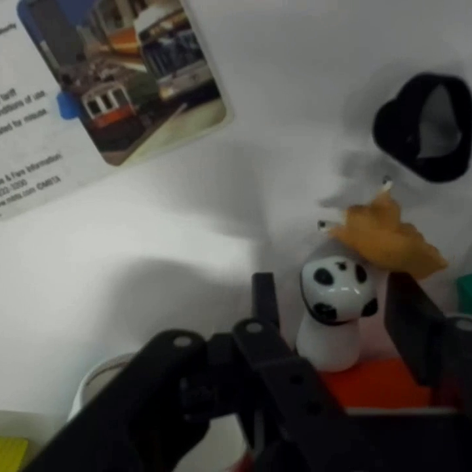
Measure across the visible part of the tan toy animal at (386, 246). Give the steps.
Real size ≈ 3.1 cm
Edges: (353, 206), (410, 275)
Apparent size = √((410 − 353)² + (275 − 206)²) = 89 px
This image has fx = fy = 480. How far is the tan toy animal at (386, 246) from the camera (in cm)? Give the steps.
Depth = focal length × real size / apparent size = 480 × 3.1 / 89 = 16.7 cm
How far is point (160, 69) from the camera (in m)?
0.138
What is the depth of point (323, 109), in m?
0.147
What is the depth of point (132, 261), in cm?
17.0
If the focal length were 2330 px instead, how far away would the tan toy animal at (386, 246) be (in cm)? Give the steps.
Depth = focal length × real size / apparent size = 2330 × 3.1 / 89 = 81.2 cm
